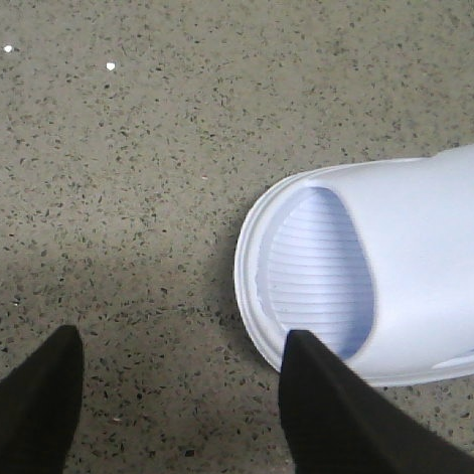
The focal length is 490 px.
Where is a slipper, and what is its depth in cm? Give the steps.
Location: (379, 257)
Opposite edges: (363, 163), (399, 385)
Apparent size = √((399 - 363)² + (385 - 163)²) = 225 px
Physical size ≈ 9.2 cm
Distance from the camera = focal length × physical size / apparent size = 490 × 9.2 / 225 = 20.0 cm
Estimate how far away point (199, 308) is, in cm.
21.9
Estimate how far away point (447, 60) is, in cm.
28.5
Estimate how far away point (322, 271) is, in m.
0.21
